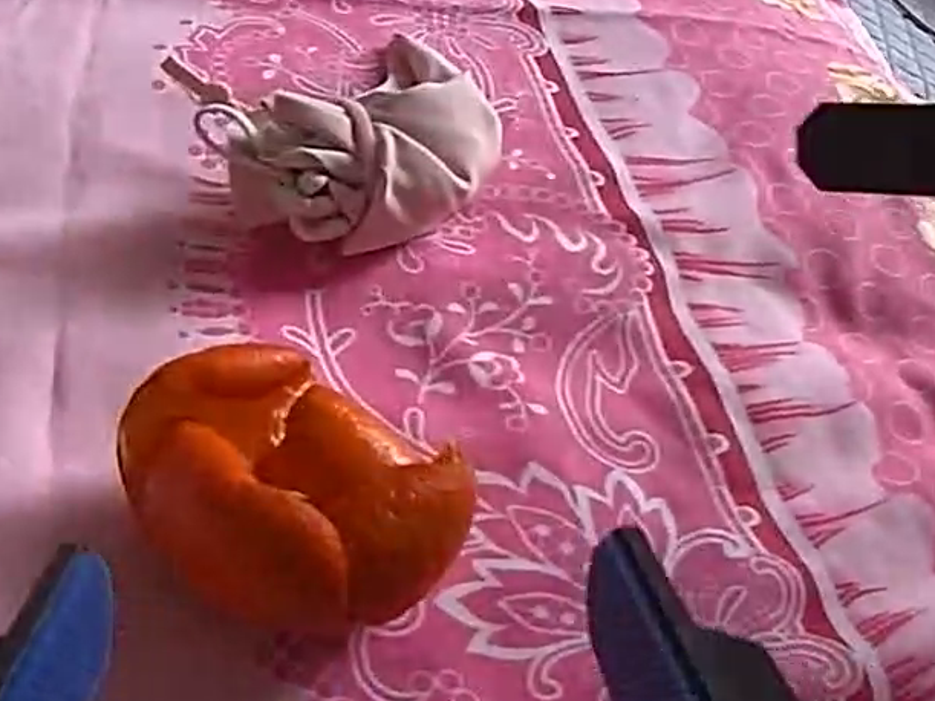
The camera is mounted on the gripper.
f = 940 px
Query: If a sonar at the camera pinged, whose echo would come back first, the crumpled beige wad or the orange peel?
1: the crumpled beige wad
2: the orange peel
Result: 2
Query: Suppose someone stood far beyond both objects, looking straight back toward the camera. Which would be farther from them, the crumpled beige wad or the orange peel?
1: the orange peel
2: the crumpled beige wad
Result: 1
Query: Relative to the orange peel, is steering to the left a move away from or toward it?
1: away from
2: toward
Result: 2
